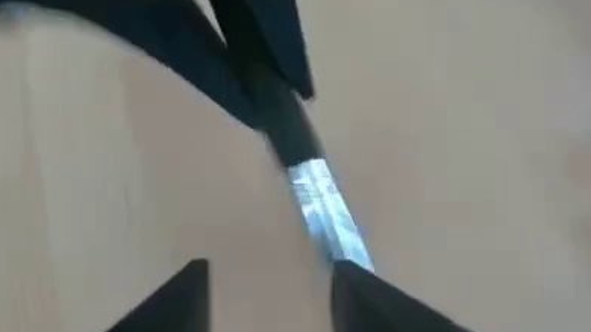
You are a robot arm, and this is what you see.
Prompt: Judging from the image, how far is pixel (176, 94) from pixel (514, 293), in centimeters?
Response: Close to 15.5 centimeters.

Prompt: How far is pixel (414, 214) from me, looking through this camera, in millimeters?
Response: Pixel (414, 214) sits about 187 millimeters away.

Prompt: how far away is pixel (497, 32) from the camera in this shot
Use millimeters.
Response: Estimated at 226 millimeters.

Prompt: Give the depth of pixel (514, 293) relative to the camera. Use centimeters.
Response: That's 17.2 centimeters.

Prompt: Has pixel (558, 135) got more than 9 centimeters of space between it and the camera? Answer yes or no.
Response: yes

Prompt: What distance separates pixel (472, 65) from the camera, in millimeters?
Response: Roughly 218 millimeters from the viewpoint.

